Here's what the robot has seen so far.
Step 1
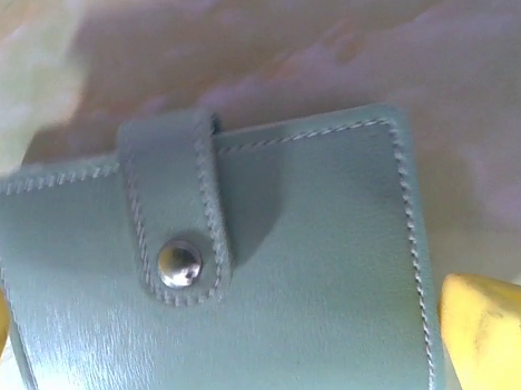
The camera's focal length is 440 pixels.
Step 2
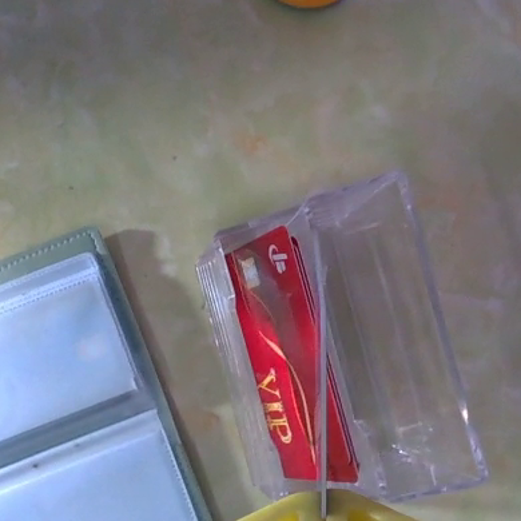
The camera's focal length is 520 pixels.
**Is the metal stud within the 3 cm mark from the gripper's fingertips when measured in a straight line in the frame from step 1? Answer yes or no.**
Yes

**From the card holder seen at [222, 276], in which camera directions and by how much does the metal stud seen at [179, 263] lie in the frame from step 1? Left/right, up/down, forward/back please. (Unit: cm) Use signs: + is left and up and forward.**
[+0.9, +0.3, -0.1]

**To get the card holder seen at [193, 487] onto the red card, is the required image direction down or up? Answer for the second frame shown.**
up

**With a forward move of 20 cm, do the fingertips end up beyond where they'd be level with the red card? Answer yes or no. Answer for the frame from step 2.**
Yes

